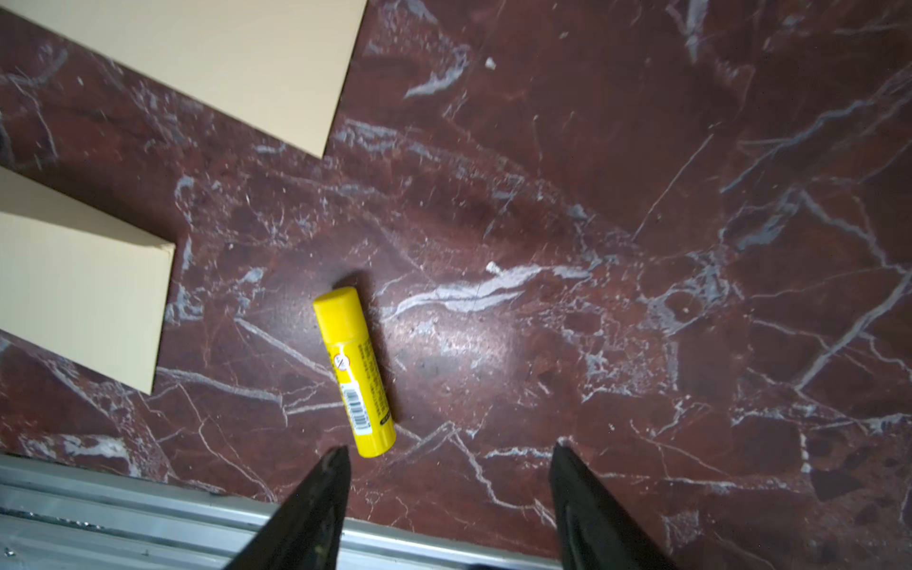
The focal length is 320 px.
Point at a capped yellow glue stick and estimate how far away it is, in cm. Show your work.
Position in the image: (354, 372)
Endpoints: (333, 290), (380, 455)
Size in pixels = sqrt((380 - 333)^2 + (455 - 290)^2) = 172 px
Actual size: about 10.1 cm
Depth = focal length * actual size / size in pixels = 320 * 10.1 / 172 = 18.8 cm
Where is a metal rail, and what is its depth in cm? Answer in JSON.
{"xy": [147, 513], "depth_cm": 25.9}
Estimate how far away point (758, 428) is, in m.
0.20
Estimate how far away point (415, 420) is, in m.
0.22
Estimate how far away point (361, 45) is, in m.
0.17
